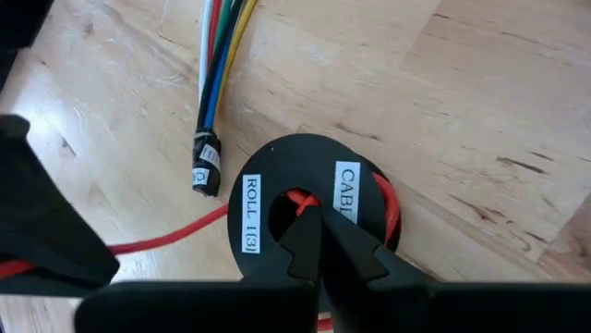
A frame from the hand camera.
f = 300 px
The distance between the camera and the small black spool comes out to 4 in.
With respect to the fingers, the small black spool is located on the left.
